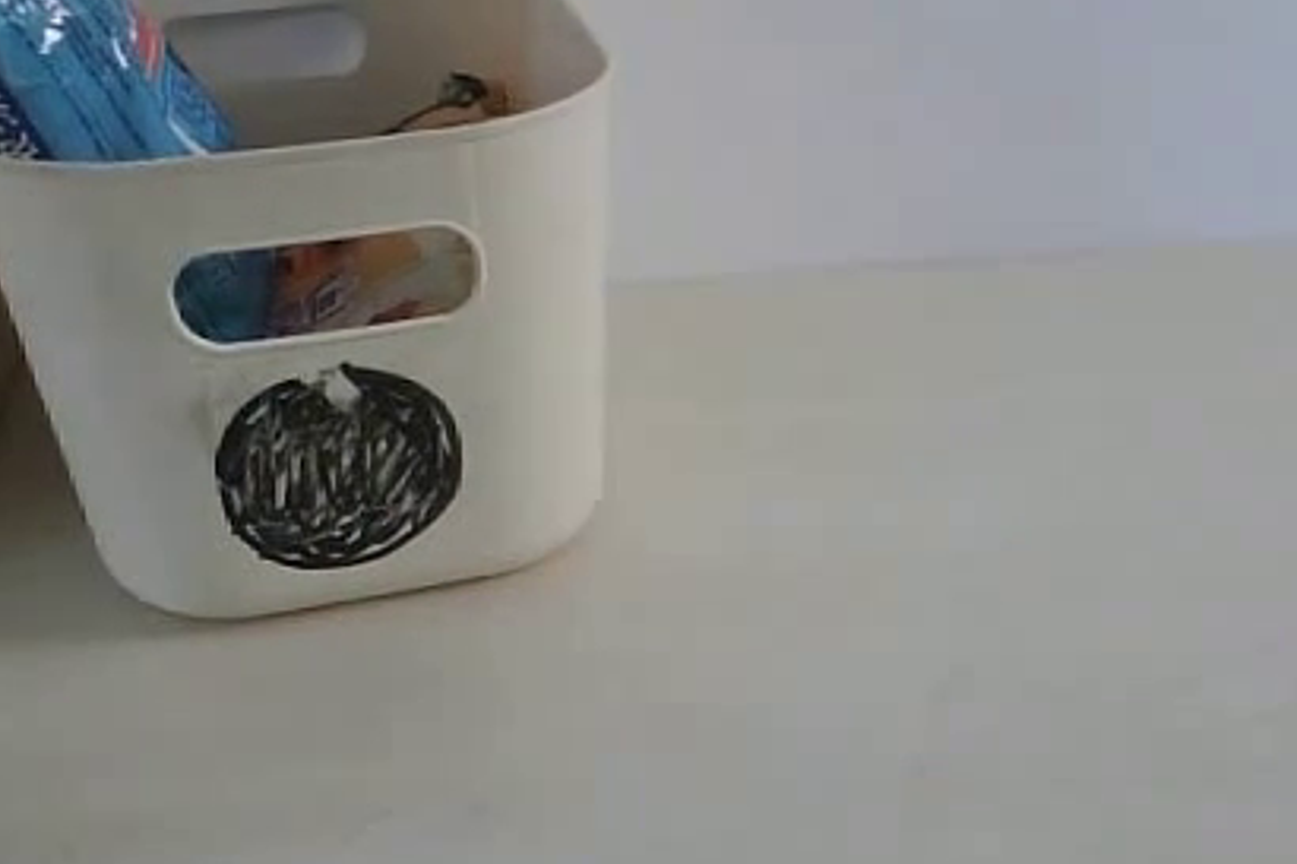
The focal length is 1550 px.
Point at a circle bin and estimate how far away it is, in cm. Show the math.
Location: (488, 394)
Endpoints: (1, 280), (602, 280)
Span in pixels = 602 - 1 = 601 px
Physical span: about 15.7 cm
Depth = focal length * physical span / span in pixels = 1550 * 15.7 / 601 = 40.5 cm
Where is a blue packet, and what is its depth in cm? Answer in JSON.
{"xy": [58, 71], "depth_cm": 41.7}
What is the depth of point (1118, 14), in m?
0.615
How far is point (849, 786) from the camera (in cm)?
40.4
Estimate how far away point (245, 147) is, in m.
0.602
